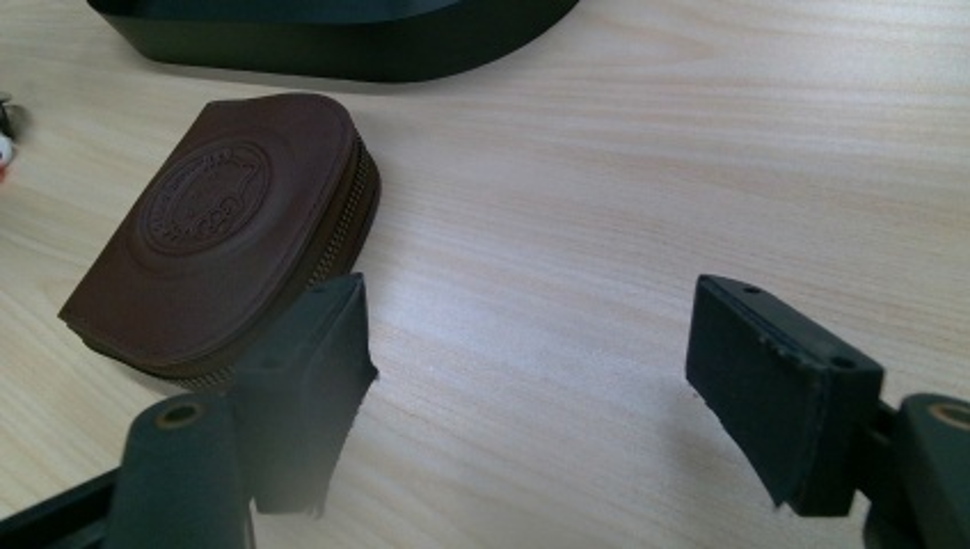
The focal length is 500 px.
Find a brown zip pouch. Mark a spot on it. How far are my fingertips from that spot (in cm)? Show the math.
Where the fingertips would meet: at (523, 303), depth ≈ 11.2 cm
Brown zip pouch: at (243, 227), depth ≈ 15.4 cm
Ahead = object depth - fingertip depth = 15.4 - 11.2 = 4.2 cm
Right of the fingertips ≈ -8.4 cm
Down from the fingertips ≈ -2.1 cm
Distance = √(ahead² + right² + down²) = √(4.2² + (-8.4)² + (-2.1)²) = 9.6 cm
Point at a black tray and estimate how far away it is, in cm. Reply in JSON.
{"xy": [376, 40], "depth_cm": 19.4}
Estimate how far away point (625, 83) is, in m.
0.181
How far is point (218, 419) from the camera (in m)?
0.062
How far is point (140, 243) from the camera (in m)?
0.163
